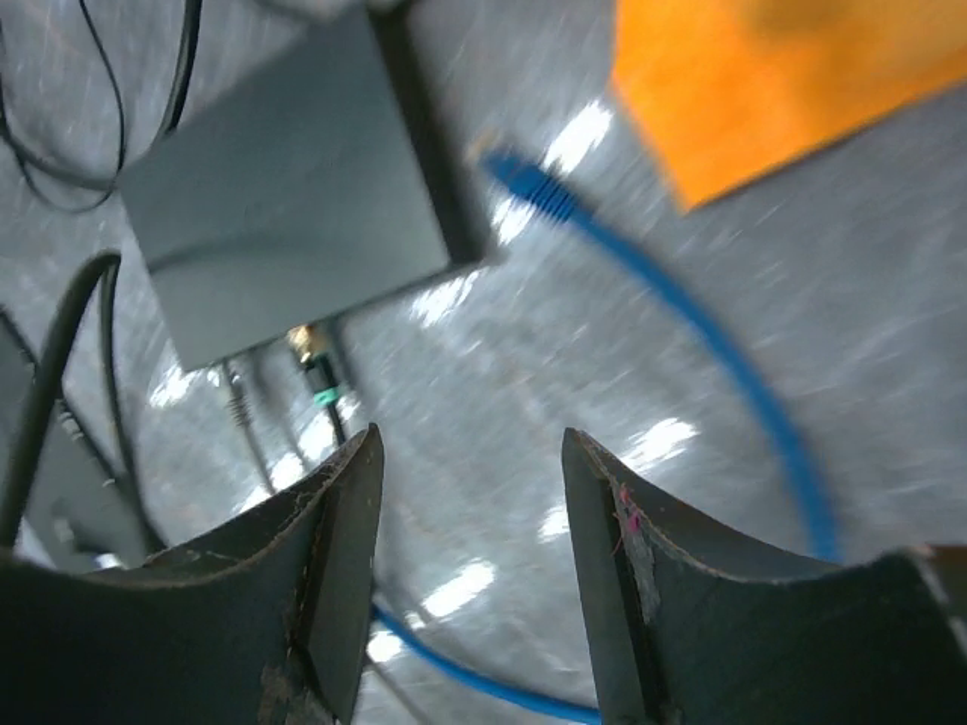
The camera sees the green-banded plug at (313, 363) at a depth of 10.1 inches.
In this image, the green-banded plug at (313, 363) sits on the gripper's left.
